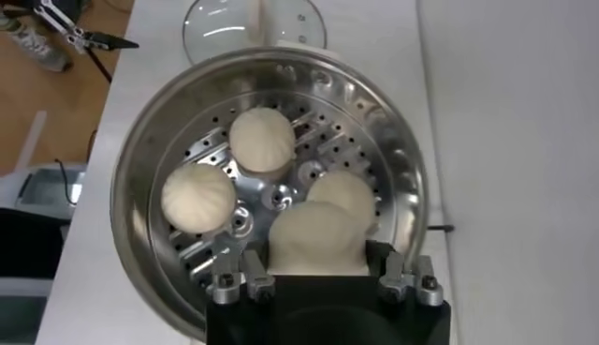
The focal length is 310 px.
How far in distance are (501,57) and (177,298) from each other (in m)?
0.489

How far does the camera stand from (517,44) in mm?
383

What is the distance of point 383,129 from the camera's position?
352mm

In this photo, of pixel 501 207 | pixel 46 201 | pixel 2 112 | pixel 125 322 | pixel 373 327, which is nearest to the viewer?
pixel 373 327

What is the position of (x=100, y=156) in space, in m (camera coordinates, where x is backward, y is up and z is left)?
(-0.512, 0.033, 0.336)

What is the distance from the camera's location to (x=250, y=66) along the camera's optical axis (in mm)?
358

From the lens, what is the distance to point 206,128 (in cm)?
38.0

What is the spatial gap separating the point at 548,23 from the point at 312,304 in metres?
0.396

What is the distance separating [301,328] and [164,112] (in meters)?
0.272

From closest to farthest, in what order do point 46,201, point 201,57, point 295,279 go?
1. point 295,279
2. point 201,57
3. point 46,201

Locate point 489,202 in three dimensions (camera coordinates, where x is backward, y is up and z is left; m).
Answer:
(-0.419, -0.035, -0.253)

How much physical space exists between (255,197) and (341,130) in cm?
13.5

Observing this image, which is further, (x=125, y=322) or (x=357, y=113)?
(x=125, y=322)

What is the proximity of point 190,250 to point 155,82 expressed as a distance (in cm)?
37.5

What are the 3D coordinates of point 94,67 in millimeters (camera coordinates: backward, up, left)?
(-1454, 510, 983)

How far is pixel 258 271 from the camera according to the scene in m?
0.163

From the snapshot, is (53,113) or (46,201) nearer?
(46,201)

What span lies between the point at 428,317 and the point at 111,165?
1.736 ft

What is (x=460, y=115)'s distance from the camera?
502 mm

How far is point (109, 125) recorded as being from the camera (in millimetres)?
532

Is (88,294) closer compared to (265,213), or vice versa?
(265,213)

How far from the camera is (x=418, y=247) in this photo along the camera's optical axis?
28.4 cm

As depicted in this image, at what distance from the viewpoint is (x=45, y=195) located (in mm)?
1038
